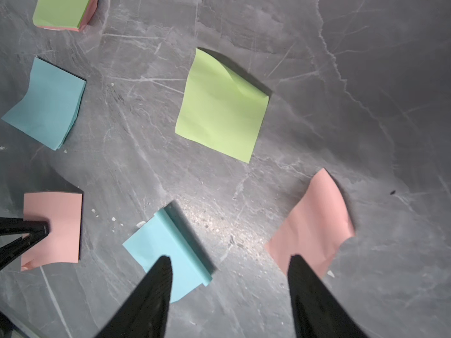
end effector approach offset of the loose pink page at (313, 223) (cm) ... 5.8
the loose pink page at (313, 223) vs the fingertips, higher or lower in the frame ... higher
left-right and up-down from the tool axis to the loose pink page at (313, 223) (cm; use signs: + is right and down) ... (6.6, 3.4)
